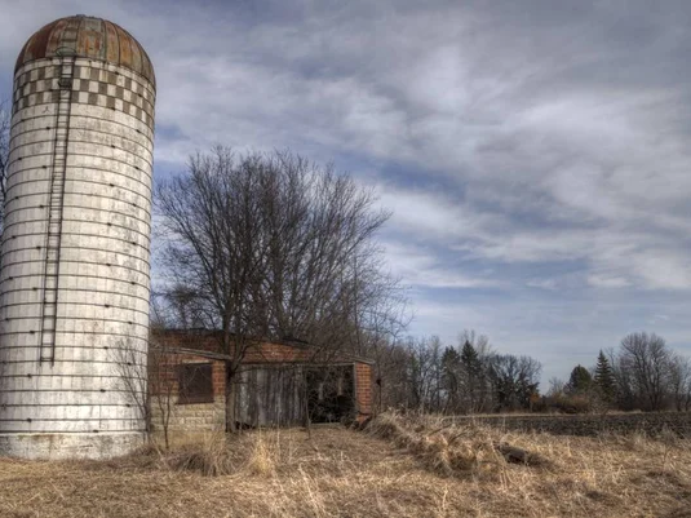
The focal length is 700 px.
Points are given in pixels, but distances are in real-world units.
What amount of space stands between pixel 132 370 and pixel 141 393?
0.56 meters

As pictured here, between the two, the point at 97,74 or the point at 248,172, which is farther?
the point at 248,172

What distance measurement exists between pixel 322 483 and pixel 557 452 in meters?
4.43

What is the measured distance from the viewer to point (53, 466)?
39.9 feet

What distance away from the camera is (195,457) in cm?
1051

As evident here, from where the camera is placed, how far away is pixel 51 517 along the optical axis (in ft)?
24.7

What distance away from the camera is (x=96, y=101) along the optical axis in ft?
49.4

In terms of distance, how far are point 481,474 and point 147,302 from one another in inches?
361

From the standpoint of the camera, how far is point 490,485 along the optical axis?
8.72 meters

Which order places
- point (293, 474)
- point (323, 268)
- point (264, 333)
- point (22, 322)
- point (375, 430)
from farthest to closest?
point (323, 268) > point (264, 333) > point (375, 430) > point (22, 322) > point (293, 474)

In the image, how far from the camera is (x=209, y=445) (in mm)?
10767

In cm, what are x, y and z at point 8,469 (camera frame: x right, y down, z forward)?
(-580, 363, 1195)

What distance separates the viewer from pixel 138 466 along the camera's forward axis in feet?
37.6

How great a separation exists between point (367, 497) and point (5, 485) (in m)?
5.34

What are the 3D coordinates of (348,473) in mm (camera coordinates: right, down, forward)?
(34, 2936, 9613)

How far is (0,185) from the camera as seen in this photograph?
2205cm

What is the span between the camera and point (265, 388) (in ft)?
67.7

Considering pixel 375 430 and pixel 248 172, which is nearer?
pixel 375 430

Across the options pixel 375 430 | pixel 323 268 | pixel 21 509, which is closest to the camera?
pixel 21 509

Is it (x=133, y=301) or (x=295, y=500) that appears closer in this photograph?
(x=295, y=500)

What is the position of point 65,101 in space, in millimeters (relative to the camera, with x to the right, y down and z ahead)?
(-6008, -3377, 14912)

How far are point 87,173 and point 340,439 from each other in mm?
7788

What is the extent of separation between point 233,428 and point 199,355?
2209 mm
